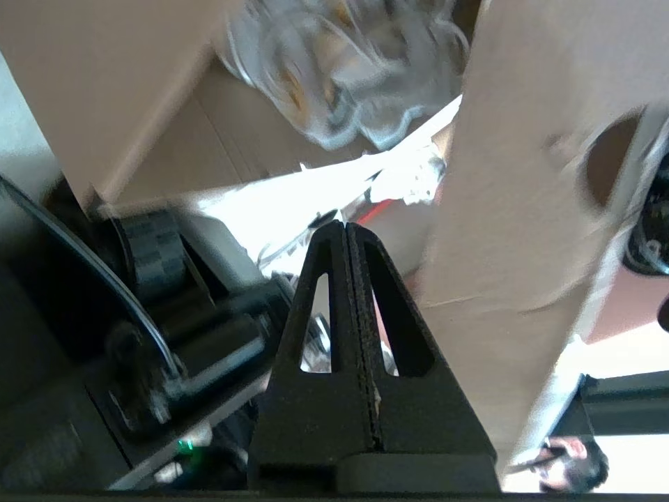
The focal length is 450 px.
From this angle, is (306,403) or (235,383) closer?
(306,403)

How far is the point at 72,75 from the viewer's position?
194 millimetres

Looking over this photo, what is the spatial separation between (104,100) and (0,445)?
252 millimetres

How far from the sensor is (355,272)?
0.347 ft

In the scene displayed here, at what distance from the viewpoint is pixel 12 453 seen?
28.5cm

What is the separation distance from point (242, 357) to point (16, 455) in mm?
167

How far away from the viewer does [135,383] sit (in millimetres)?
316

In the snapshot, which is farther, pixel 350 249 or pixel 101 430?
pixel 101 430

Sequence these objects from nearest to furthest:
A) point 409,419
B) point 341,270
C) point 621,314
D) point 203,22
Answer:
1. point 409,419
2. point 341,270
3. point 203,22
4. point 621,314

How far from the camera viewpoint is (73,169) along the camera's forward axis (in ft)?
0.667

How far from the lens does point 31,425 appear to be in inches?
11.53

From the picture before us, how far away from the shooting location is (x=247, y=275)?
1.575 feet

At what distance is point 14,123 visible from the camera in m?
0.309

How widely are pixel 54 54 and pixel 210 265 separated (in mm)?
265

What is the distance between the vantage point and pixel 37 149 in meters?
0.347

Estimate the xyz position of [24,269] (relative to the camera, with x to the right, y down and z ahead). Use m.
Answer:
(-0.288, 0.017, 0.399)

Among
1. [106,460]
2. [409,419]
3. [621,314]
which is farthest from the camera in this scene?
[621,314]

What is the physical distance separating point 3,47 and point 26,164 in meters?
0.161

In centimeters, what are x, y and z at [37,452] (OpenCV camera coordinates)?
(-20.1, 13.7, 28.9)

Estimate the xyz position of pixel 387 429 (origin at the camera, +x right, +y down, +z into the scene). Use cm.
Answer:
(0.8, 2.9, 7.4)

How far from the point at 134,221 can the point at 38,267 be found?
0.112 m

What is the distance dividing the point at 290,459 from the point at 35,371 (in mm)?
374

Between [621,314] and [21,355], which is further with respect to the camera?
[621,314]
